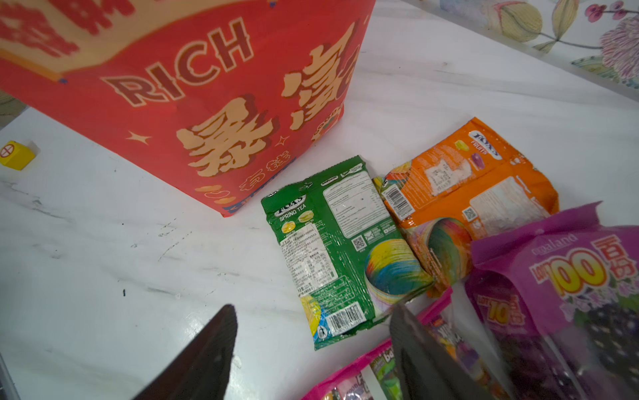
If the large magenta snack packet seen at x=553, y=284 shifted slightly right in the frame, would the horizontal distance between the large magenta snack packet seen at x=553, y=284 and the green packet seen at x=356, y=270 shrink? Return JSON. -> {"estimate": "no"}
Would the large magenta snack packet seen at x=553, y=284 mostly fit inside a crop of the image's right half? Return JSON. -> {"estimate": "yes"}
